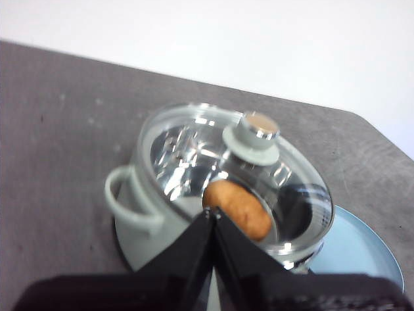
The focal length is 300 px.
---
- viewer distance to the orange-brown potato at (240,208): 347 millimetres.
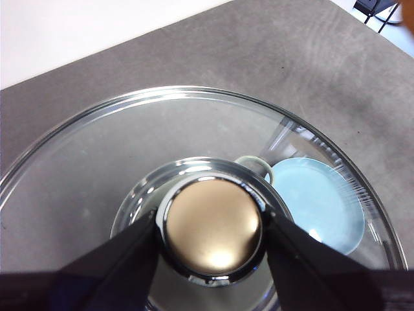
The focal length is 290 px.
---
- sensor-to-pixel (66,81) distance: 659 millimetres.
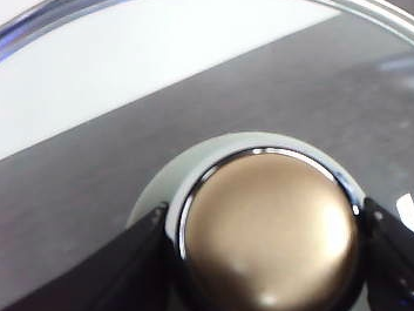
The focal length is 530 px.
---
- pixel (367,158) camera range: 703 millimetres.
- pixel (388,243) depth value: 103 millimetres.
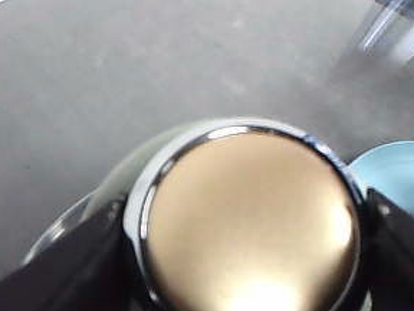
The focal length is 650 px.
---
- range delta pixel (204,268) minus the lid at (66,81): -479 millimetres.
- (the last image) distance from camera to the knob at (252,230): 108 millimetres.
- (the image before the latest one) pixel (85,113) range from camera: 844 millimetres.
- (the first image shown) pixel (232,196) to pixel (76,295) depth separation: 302 millimetres.
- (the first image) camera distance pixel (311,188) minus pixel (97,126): -152 millimetres.
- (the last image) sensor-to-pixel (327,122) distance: 594 millimetres.
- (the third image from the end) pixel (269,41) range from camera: 821 millimetres.
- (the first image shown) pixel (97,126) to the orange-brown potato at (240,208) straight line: 327 millimetres.
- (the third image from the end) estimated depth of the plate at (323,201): 568 millimetres.
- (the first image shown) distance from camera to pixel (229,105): 811 millimetres.
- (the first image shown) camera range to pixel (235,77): 914 millimetres.
